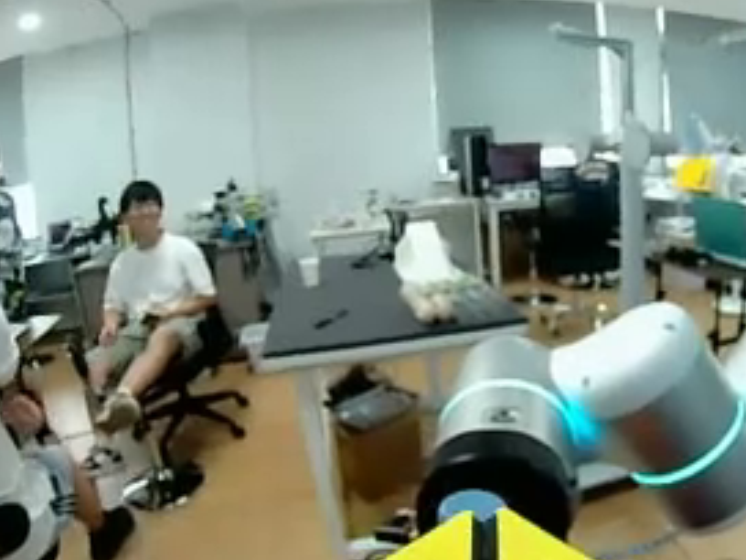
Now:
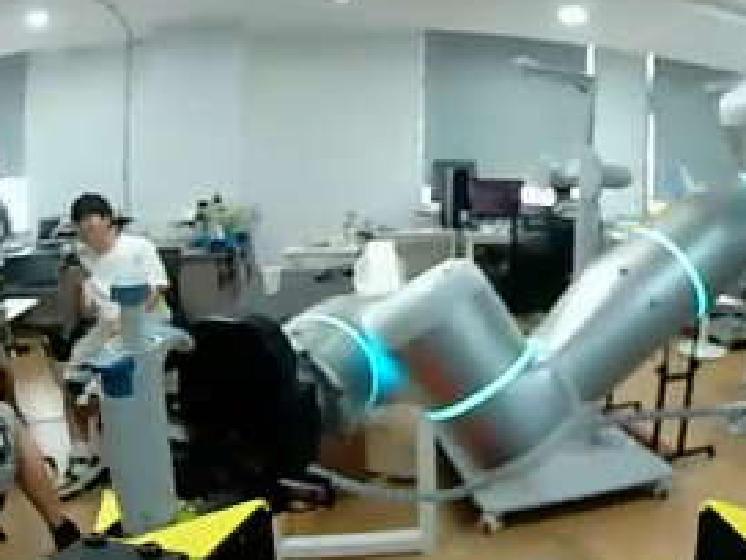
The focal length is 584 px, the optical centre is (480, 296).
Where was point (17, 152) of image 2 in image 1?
[20, 160]
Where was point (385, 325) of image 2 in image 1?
[598, 393]
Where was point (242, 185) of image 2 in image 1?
[256, 170]
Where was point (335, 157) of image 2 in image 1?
[349, 134]
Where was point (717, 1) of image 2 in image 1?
out of view
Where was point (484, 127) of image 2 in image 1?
[495, 90]
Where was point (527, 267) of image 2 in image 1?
[559, 233]
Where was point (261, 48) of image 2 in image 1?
[264, 28]
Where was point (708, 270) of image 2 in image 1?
out of view
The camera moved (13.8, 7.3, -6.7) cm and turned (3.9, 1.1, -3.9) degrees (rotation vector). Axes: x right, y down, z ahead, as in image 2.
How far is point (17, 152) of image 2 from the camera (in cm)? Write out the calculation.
In image 1: (20, 160)
Lens distortion: too large to triangulate
Depth ≈ 389.3 cm
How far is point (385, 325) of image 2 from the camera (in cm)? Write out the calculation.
In image 1: (598, 393)
Lens distortion: small
Without the rotation = (598, 393) rotated by (-3.9, -1.1, 3.9) degrees = (580, 441)
Disparity in x = 580 - 385 = 195 px
Pixels from centre = 580 - 480 = 100 px
Depth = (focal length * move right - pixels from centre * move ahead) / disparity = (584 * 13.8 - 100 * (-6.7)) / 195 = (8059.2 - (-670)) / 195 = 8729.2 / 195 = 44.8 cm
